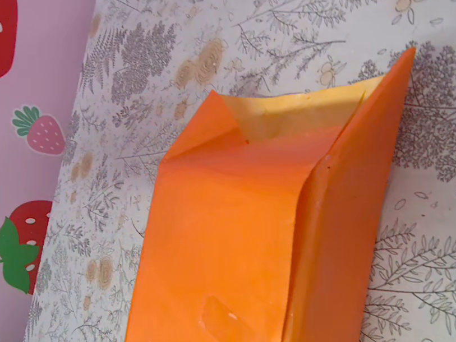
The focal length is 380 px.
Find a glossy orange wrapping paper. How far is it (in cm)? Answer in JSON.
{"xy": [244, 322], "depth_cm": 18.2}
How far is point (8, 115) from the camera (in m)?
0.645
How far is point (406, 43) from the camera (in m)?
0.233
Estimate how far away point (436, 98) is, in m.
0.214
